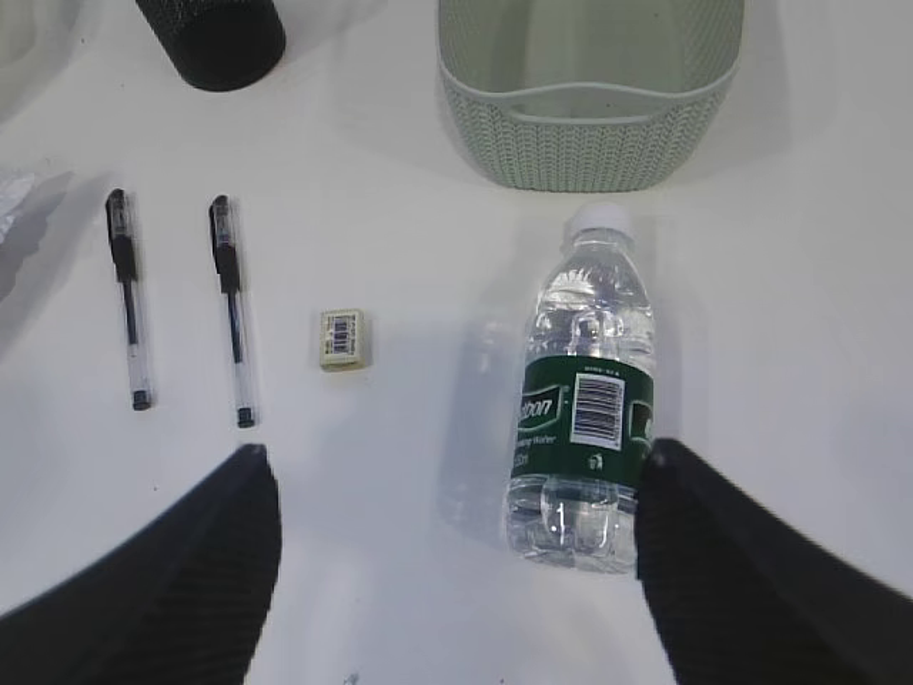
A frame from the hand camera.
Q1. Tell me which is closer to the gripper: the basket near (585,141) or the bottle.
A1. bottle

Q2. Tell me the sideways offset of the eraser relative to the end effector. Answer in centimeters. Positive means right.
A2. -5.5

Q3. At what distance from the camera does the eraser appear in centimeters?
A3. 37.4

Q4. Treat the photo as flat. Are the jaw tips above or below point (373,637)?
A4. above

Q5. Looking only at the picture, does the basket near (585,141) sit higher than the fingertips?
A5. yes

